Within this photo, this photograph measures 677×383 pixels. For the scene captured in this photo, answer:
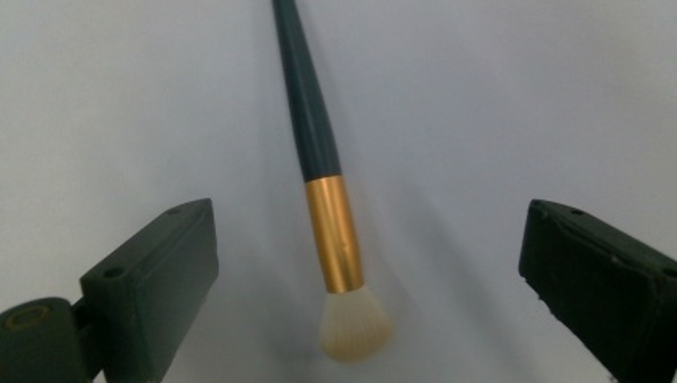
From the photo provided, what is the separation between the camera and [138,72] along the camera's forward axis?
158 millimetres

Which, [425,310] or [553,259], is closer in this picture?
[553,259]

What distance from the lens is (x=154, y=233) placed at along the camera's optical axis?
0.077 m

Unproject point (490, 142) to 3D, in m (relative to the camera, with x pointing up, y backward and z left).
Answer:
(0.022, -0.155, -0.069)

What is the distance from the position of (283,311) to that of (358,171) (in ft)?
0.238

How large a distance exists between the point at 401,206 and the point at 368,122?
0.134ft

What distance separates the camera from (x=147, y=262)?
6.5 centimetres

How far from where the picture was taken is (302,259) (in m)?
0.158

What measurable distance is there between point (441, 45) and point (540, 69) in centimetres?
4.6

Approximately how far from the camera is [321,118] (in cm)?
14.3

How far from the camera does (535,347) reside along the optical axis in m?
0.156

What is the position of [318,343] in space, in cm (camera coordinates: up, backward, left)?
(-7.0, -15.8, 0.9)

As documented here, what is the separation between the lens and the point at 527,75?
0.507 feet

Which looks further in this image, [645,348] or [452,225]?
[452,225]

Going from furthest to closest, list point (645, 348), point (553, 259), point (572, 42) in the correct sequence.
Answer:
point (572, 42) → point (553, 259) → point (645, 348)

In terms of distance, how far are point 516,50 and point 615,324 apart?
128 mm

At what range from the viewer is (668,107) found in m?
0.153
